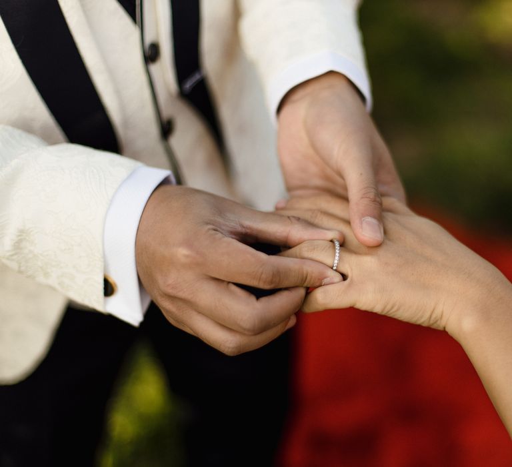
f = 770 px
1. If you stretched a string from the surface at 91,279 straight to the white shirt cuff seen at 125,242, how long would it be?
36 millimeters.
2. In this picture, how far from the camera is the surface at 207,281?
437 millimeters.
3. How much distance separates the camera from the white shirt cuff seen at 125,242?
447 millimeters.
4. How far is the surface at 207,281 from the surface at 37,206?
107 millimeters.
